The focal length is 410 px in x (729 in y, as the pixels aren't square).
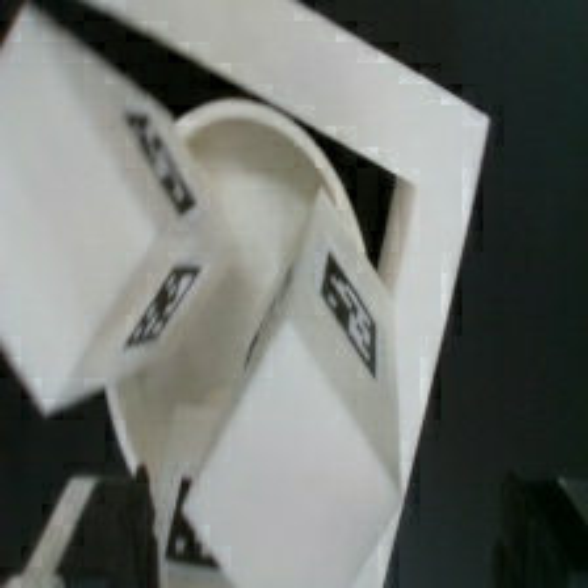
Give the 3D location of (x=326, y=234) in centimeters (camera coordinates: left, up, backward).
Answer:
(-0.9, 1.0, -13.2)

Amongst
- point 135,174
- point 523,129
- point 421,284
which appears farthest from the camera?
point 523,129

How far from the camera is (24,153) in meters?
0.085

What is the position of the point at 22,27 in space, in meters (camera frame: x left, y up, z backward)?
(0.055, 0.029, -0.082)

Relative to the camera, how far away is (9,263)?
0.285ft

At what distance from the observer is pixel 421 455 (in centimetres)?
19.3

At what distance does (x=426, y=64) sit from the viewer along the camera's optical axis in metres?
0.171

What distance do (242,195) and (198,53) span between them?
0.127 feet

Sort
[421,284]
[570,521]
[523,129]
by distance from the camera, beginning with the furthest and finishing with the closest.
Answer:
[523,129] > [421,284] > [570,521]

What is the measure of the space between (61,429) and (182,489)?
86mm

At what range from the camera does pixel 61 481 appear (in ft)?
0.630

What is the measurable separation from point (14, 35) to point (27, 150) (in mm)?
13

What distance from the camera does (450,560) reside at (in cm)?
19.9

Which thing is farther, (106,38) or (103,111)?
(106,38)

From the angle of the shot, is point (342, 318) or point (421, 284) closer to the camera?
point (342, 318)

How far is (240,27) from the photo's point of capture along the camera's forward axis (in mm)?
140

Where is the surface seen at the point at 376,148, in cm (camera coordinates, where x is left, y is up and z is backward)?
(-2.8, 2.8, -14.6)

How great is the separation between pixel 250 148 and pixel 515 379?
0.132 meters

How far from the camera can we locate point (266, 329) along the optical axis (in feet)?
0.366

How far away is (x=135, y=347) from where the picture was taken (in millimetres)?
120

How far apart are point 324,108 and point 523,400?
12.3cm

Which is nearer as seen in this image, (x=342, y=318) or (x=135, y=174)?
(x=135, y=174)

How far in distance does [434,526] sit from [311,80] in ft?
0.432
